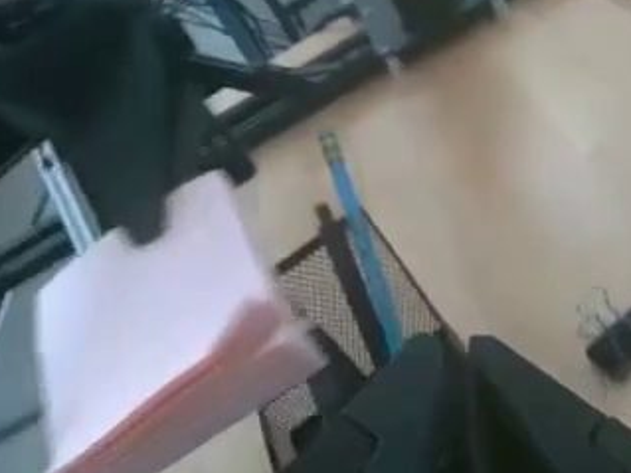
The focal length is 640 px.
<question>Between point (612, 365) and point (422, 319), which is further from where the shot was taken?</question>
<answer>point (422, 319)</answer>
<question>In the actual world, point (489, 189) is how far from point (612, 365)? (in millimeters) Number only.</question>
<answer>172</answer>
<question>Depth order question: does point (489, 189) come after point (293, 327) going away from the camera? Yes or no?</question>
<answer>yes</answer>
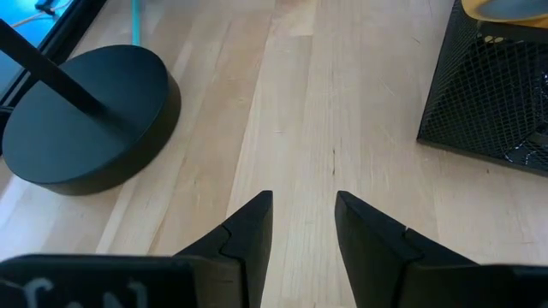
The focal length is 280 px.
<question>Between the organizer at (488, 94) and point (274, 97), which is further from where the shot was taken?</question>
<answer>point (274, 97)</answer>
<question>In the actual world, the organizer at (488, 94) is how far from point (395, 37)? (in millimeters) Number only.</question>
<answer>143</answer>
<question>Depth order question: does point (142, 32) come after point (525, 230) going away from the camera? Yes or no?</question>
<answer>yes</answer>
